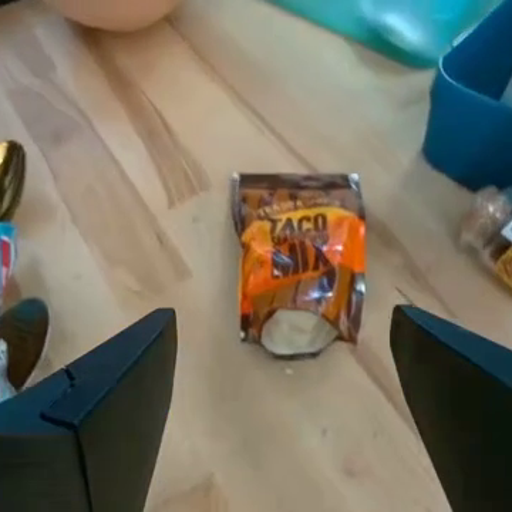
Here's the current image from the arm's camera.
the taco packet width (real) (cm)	6.4
